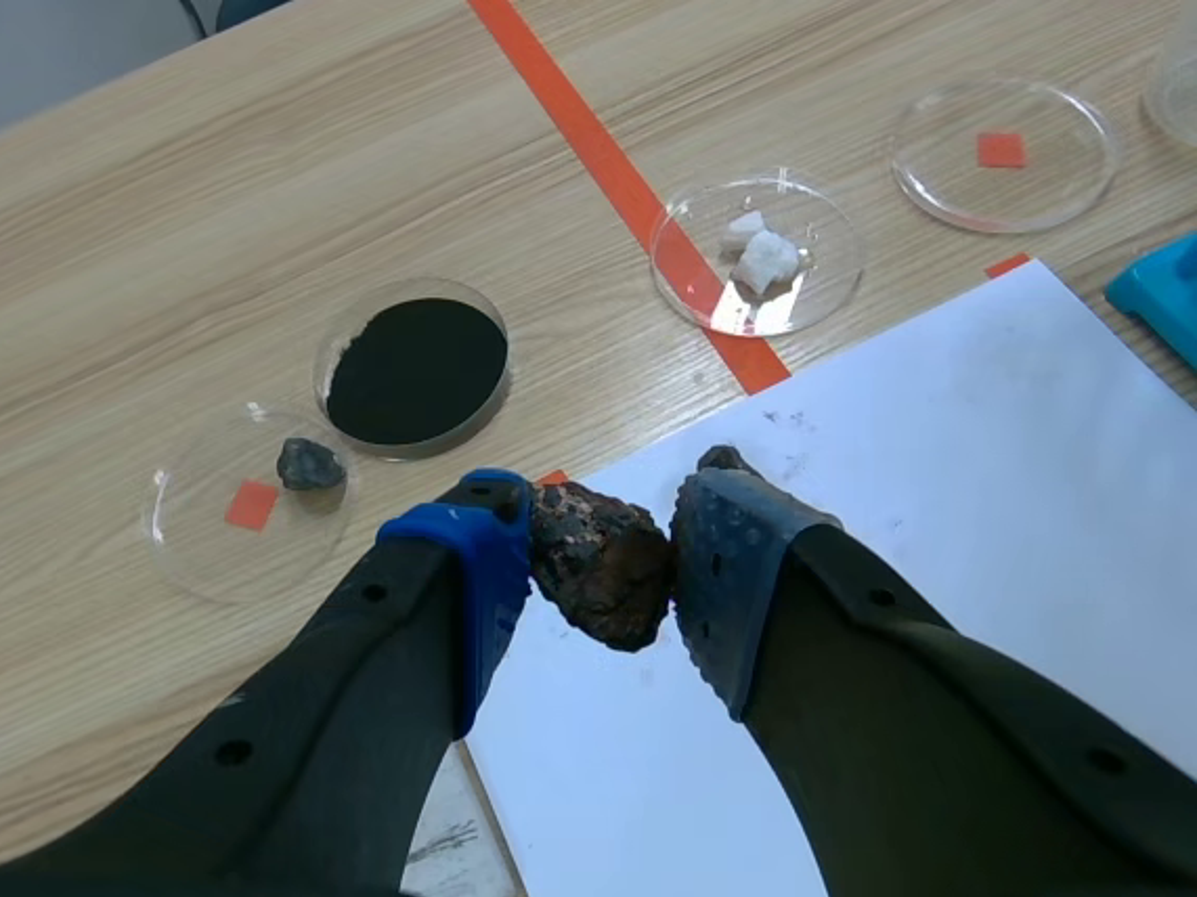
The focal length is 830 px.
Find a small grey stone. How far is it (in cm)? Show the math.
Position in the image: (309, 466)
Edges: (277, 464), (340, 464)
Size in the image = 340 - 277 = 63 px
Real size ~ 2.6 cm
Depth = focal length * real size / size in the image = 830 * 2.6 / 63 = 34.3 cm
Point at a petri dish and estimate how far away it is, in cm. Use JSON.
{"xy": [1068, 145], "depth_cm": 37.1}
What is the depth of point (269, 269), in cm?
42.1
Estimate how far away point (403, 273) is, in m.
0.404
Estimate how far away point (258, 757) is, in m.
0.076
